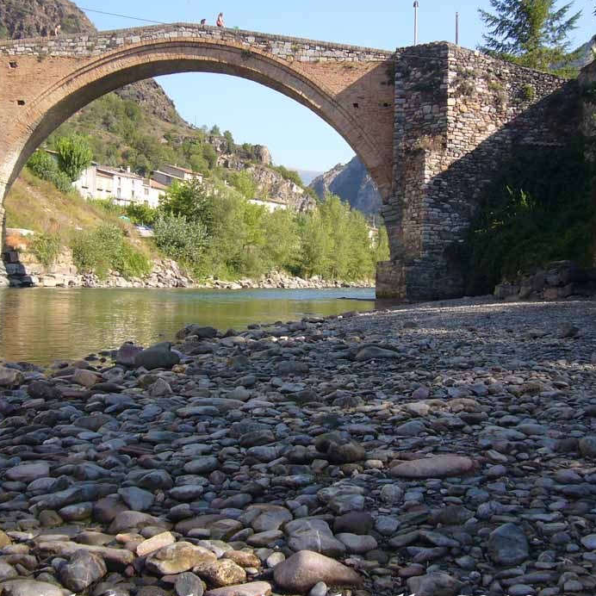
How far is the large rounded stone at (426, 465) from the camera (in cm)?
230.7
